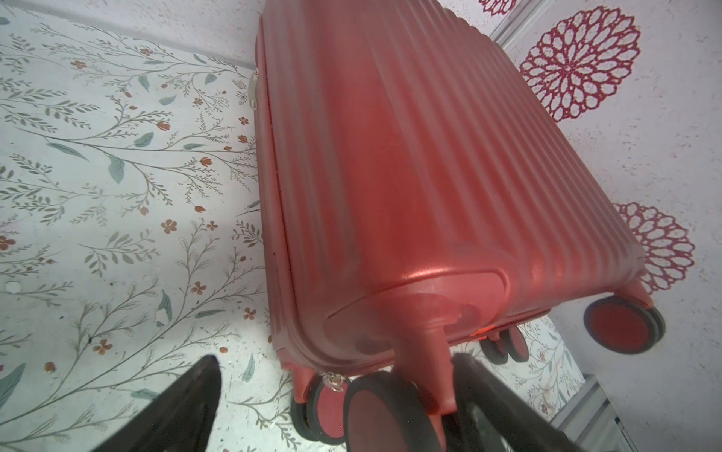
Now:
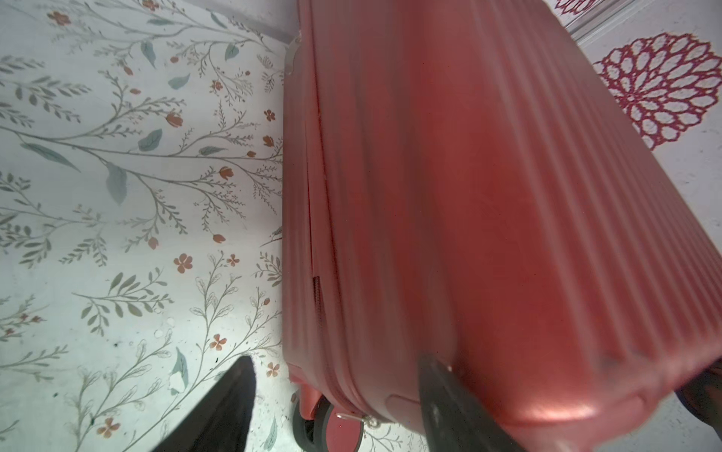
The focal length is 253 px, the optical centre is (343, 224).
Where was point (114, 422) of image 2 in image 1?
[107, 342]
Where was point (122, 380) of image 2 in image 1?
[115, 311]
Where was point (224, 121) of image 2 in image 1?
[204, 125]
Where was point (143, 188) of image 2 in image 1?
[137, 172]
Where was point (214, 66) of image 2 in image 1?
[196, 89]
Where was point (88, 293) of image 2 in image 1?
[91, 245]
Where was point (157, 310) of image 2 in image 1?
[146, 260]
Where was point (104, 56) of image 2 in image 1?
[110, 86]
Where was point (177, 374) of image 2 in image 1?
[162, 310]
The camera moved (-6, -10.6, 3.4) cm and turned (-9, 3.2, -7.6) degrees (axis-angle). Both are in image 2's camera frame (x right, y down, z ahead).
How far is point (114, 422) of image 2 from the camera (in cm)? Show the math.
Match in image 1: (107, 342)
Lens distortion: small, but non-square pixels can throw off triangulation
Depth by eye ~ 19.3 cm
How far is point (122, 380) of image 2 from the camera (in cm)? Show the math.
Match in image 1: (115, 311)
Lens distortion: small, but non-square pixels can throw off triangulation
Depth by eye ~ 20.1 cm
